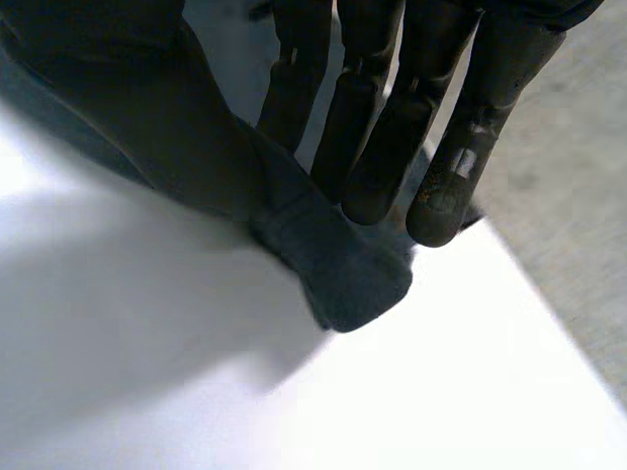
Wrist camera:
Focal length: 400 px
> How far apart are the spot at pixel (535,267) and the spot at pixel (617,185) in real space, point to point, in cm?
13.9 centimeters
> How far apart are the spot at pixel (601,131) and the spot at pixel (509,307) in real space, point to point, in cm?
24.4 centimeters
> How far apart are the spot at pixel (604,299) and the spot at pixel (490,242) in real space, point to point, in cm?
15.4 centimeters
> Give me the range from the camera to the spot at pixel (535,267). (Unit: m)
0.547 meters
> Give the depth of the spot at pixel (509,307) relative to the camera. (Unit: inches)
18.5 inches
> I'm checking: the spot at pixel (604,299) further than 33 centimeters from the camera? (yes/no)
yes
